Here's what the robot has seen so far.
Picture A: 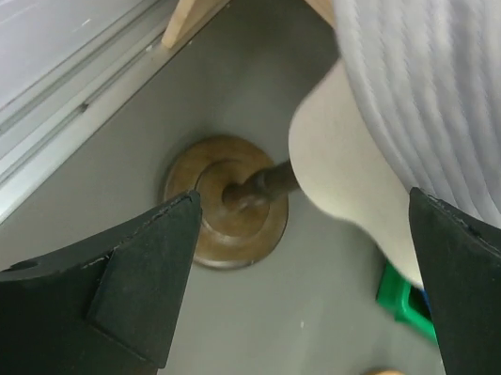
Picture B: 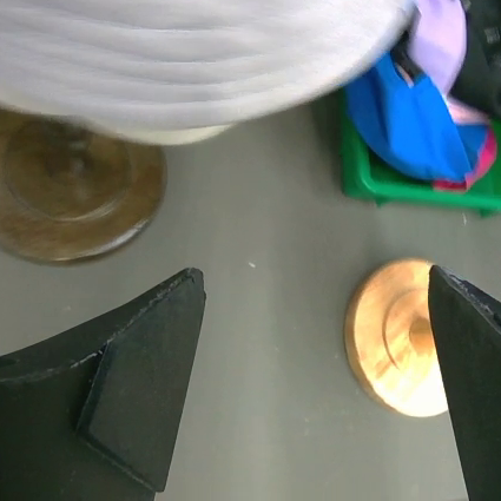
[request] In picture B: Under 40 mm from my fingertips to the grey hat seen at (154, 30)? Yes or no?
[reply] No
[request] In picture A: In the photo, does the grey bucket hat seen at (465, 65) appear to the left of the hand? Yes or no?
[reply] No
